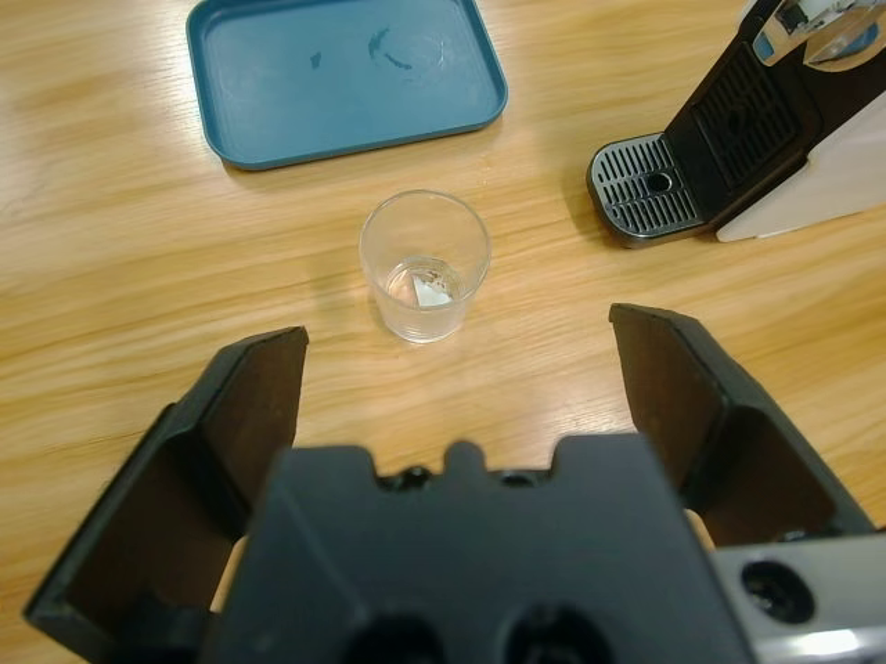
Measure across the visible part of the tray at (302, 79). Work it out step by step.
Actual span ~ 24.2 cm
Edges: (196, 91), (488, 38)
Apparent span = sqrt((488 - 196)**2 + (91 - 38)**2) = 297 px
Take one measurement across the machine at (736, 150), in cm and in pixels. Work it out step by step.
Actual span ~ 13.9 cm
Edges: (736, 33), (736, 238)
Apparent span = 238 - 33 = 205 px
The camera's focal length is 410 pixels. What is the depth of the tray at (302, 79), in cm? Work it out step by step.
Distance = focal length * actual span / apparent span = 410 * 24.2 / 297 = 33.4 cm
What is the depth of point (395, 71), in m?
0.34
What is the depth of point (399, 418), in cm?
28.5
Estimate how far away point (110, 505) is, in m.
0.06
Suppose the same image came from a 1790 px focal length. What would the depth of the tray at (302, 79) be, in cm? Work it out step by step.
Distance = focal length * actual span / apparent span = 1790 * 24.2 / 297 = 145.9 cm
